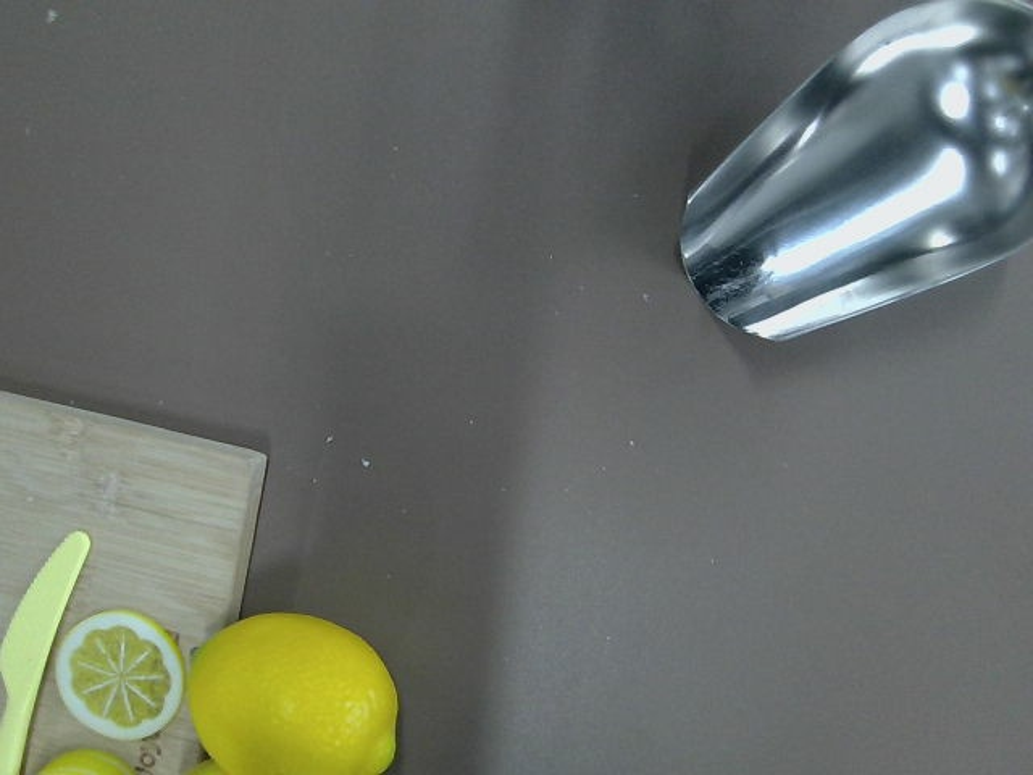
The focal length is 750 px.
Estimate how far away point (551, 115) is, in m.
0.319
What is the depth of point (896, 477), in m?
0.312
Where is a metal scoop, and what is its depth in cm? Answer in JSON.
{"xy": [883, 184], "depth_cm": 28.4}
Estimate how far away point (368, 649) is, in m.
0.317
